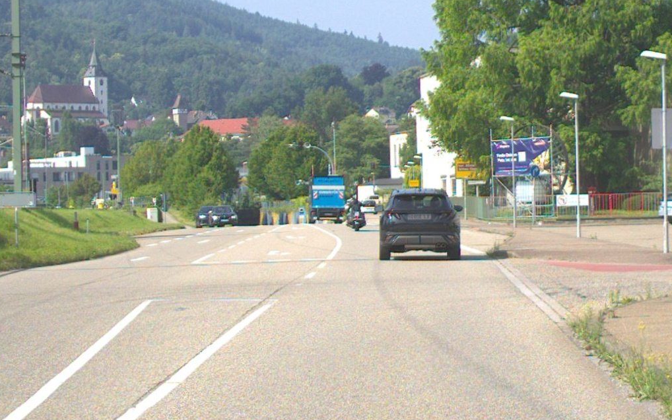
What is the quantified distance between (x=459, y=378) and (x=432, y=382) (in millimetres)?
530

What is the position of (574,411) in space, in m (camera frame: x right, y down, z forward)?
(1.77, 1.49, 16.76)

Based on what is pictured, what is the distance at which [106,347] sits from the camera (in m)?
23.2

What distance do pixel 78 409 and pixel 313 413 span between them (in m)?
1.74

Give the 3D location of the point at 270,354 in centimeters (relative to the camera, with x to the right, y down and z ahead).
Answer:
(-64, 141, 2220)

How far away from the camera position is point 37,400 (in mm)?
17382

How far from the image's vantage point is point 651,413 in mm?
16674

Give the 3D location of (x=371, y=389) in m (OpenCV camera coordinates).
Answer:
(0.29, 1.45, 18.38)

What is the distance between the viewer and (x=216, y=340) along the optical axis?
79.8ft

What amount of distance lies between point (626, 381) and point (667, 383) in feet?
7.48

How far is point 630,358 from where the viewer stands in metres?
20.5

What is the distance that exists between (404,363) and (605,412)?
469cm

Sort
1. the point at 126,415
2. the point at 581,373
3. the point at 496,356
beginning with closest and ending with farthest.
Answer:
the point at 126,415 < the point at 581,373 < the point at 496,356

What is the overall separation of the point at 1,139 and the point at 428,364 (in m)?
58.9

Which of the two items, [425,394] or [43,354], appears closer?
[425,394]

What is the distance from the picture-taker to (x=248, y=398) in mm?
17554

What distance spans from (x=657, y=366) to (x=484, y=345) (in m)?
5.52

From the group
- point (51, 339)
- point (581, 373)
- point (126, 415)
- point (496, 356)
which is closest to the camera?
point (126, 415)

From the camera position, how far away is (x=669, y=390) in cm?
1691

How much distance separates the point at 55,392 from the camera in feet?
58.8

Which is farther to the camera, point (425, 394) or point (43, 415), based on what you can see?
point (425, 394)

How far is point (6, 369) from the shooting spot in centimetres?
2039

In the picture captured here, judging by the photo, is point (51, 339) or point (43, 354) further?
point (51, 339)
